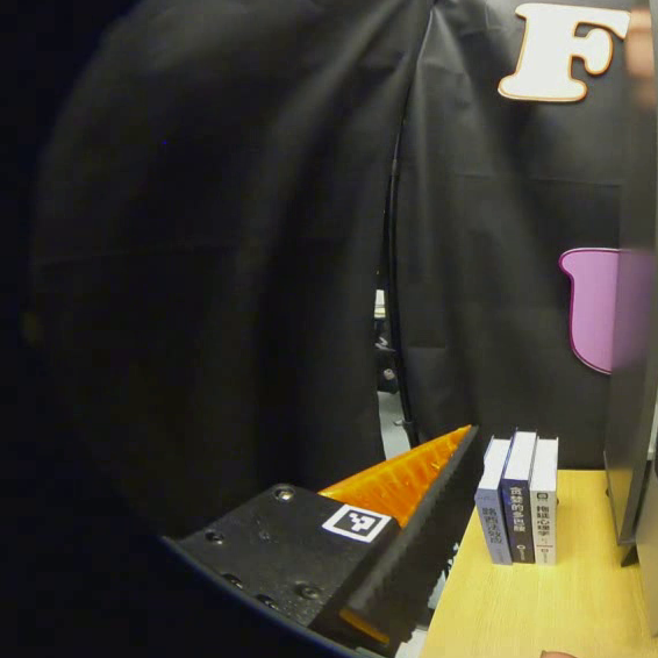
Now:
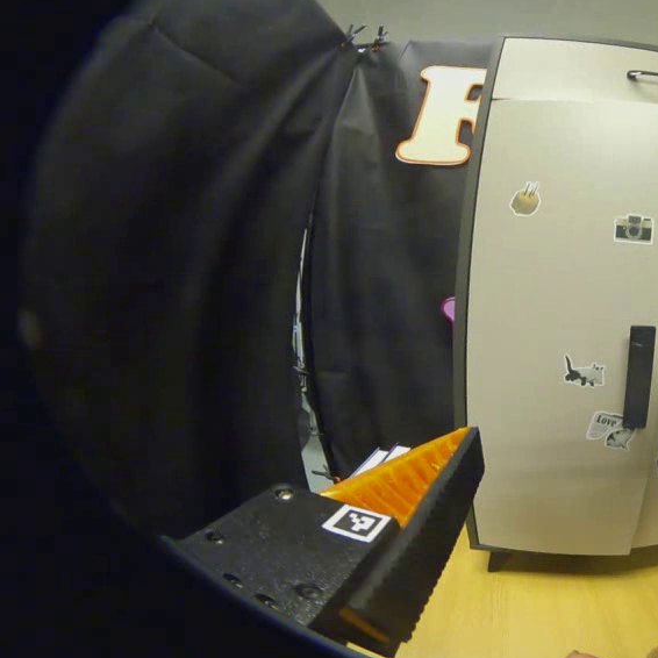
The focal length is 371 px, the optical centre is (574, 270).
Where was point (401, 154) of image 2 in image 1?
[504, 89]
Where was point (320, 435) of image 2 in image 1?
[405, 419]
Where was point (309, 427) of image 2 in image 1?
[392, 409]
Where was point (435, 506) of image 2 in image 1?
on the gripper
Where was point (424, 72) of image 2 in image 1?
[519, 9]
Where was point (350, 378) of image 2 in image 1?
[445, 351]
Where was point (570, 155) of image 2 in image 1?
out of view
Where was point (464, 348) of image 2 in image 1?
out of view
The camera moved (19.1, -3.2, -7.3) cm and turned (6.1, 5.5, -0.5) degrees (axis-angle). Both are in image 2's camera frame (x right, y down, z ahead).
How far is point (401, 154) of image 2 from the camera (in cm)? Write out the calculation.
In image 1: (504, 89)
Lens distortion: too large to triangulate
Depth ~ 73.0 cm
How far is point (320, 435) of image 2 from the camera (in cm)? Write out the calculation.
In image 1: (405, 419)
Lens distortion: too large to triangulate
Depth ~ 64.5 cm
